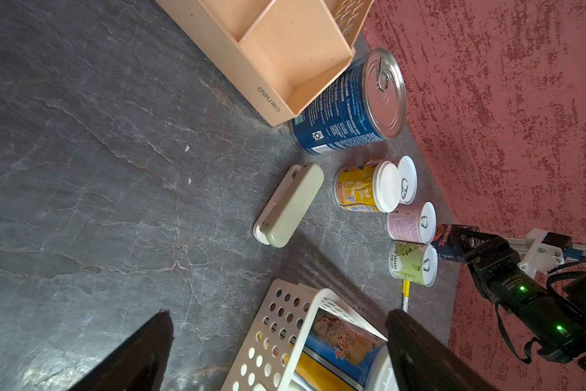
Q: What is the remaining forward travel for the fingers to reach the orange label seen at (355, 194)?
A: 0.223 metres
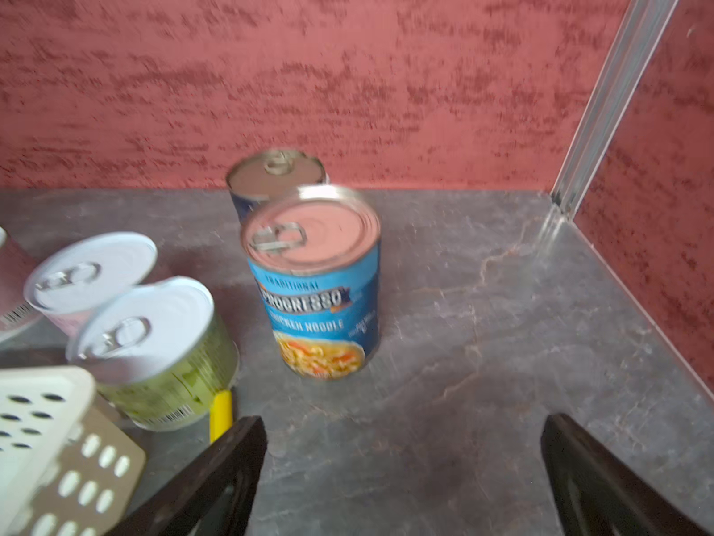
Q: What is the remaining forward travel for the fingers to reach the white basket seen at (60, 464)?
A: 0.019 metres
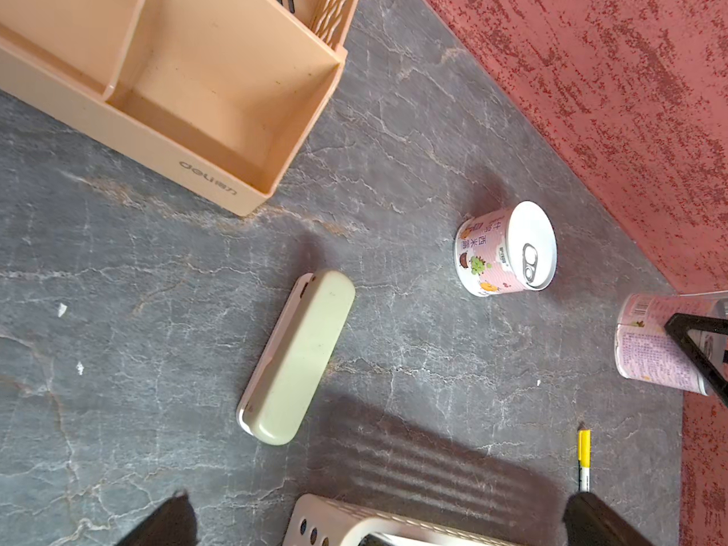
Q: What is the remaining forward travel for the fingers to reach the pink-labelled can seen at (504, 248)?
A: 0.247 metres
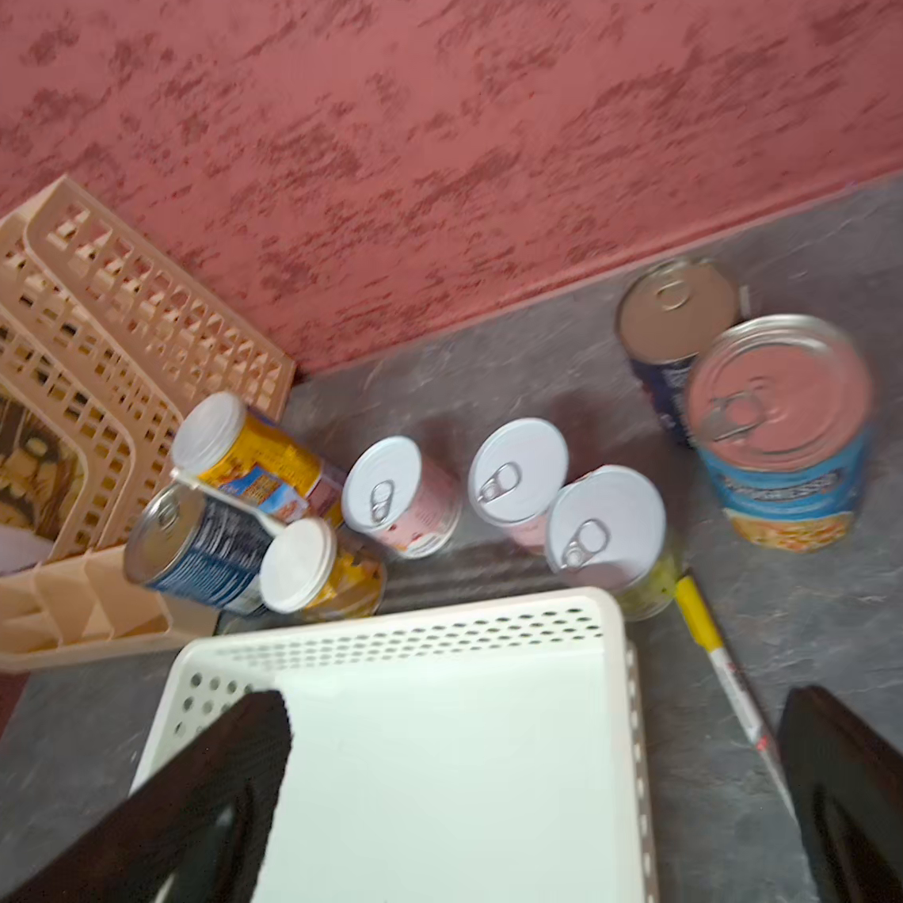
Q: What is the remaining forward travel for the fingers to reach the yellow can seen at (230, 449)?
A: 0.292 metres
